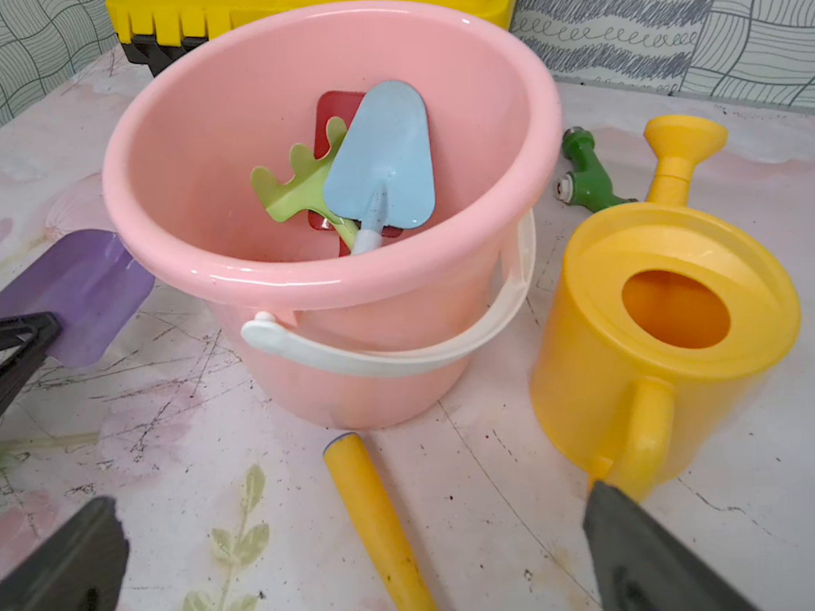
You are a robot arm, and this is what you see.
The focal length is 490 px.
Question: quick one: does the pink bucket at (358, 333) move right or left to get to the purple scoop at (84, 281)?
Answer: left

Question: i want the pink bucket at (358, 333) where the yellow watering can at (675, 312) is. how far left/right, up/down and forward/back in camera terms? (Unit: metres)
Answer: right 0.154 m, up 0.002 m, forward 0.040 m

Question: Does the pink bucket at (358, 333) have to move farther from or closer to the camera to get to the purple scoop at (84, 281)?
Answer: farther

